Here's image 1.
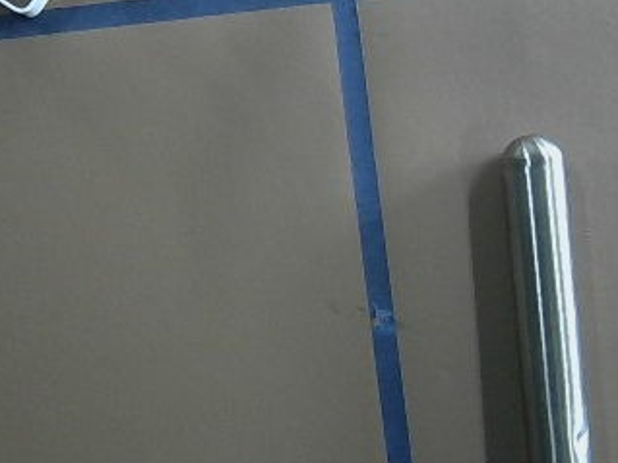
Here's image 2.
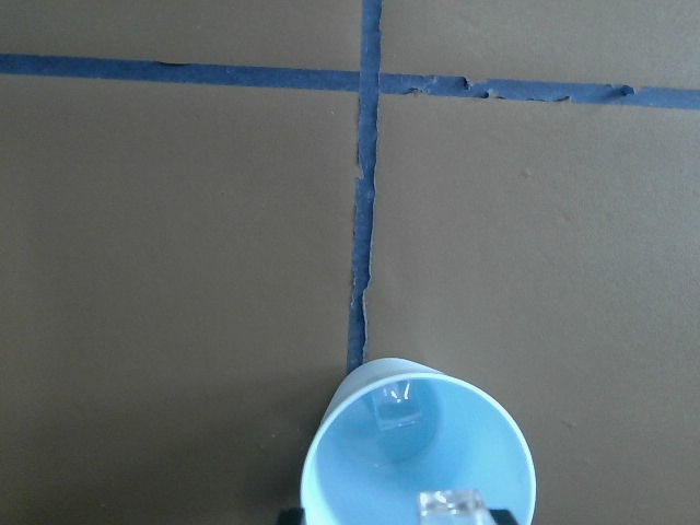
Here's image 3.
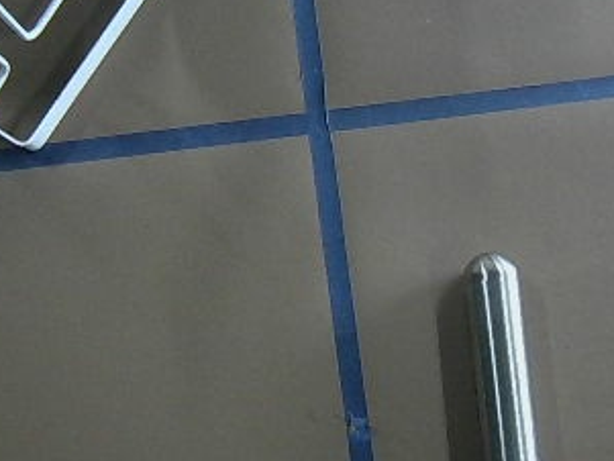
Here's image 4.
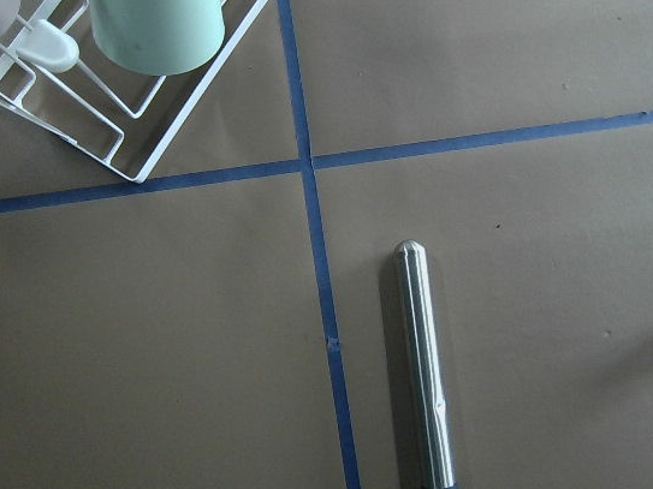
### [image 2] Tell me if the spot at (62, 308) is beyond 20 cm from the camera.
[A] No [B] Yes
B

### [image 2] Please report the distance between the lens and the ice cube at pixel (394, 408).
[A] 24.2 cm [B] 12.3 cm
A

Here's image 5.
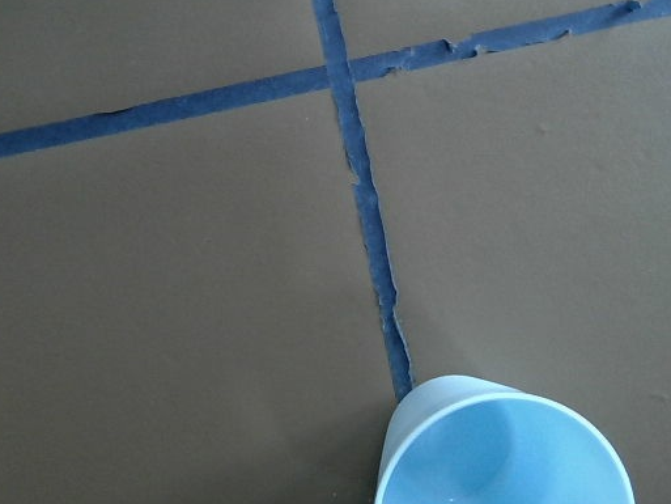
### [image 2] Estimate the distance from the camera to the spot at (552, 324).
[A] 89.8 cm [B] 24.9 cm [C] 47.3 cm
B

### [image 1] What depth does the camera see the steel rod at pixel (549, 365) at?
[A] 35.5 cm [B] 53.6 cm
A

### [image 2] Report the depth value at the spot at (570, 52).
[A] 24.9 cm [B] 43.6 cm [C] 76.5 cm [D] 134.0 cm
A

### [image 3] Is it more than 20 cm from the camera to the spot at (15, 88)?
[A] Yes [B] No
A

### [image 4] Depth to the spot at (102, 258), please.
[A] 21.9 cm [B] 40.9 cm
B

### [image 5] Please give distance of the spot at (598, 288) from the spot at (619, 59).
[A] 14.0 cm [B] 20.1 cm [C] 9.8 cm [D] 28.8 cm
C

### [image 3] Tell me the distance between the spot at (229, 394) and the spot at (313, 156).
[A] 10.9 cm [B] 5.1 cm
A

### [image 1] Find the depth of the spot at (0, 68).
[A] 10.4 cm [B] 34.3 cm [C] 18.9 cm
B

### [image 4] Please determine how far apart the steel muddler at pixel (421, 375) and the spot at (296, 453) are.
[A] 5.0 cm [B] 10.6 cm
B

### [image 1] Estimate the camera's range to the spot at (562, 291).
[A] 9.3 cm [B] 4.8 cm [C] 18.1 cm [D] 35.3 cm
D

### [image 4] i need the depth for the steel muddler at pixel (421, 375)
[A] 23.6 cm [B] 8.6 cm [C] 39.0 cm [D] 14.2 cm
C

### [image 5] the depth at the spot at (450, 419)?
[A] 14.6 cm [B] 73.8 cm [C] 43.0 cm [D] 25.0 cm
D

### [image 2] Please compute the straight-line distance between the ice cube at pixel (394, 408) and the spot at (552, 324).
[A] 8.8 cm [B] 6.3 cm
A

